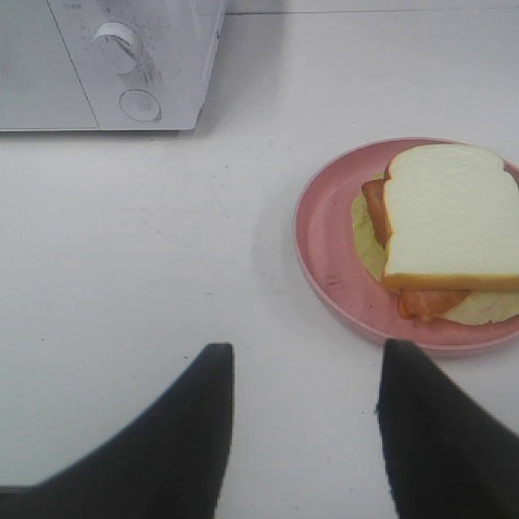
In the left-right direction, the sandwich located at (453, 223) is displaced from the claw by 0.113 m right.
Compared with the fingertips, the round pink plate located at (323, 232) sits off to the side by 0.020 m right.
The round pink plate located at (323, 232) lies ahead of the gripper tips, along the gripper axis, by 0.320 m.
